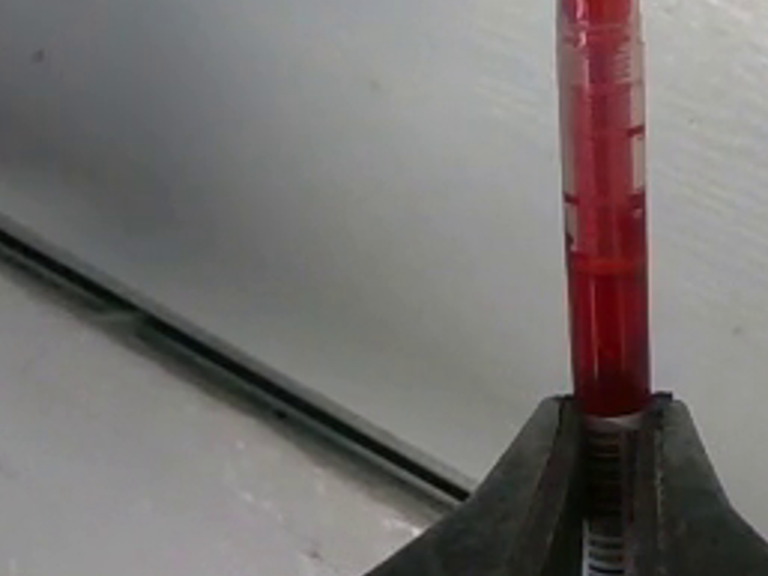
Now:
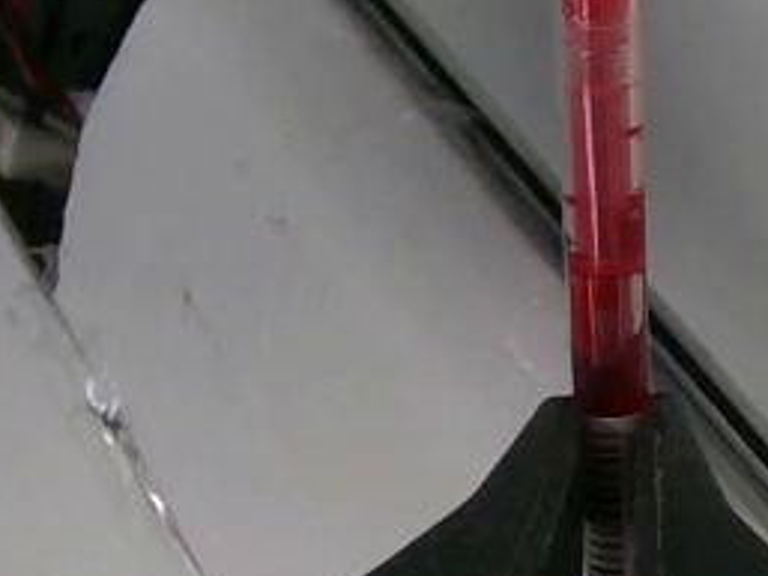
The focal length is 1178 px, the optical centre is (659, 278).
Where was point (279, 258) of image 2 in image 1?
[2, 492]
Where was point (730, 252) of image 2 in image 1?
[379, 352]
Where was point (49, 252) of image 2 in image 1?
out of view
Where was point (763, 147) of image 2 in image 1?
[376, 266]
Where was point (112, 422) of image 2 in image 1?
out of view
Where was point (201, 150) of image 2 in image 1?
out of view
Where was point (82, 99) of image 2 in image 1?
out of view
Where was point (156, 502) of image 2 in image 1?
out of view
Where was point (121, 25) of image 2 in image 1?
out of view
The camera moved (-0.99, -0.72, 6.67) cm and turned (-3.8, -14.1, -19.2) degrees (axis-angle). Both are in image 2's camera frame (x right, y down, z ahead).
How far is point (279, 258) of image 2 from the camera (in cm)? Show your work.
In image 1: (2, 492)
Lens distortion: too large to triangulate
Estimated depth ≈ 28.8 cm
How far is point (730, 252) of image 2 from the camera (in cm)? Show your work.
In image 1: (379, 352)
Lens distortion: small
Corrected for the turn = (379, 352) rotated by (3.8, 14.1, 19.2) degrees = (673, 228)
Parallax in x = 673 - 730 = -57 px
Pixels from centre = 673 - 659 = 14 px
Depth = (focal length · move right - pixels from centre · move ahead) / parallax = (1178 · (-0.99) - 14 · 6.67) / (-57) = (-1166.22 - 93.38) / (-57) = -1259.6 / (-57) = 22.1 cm
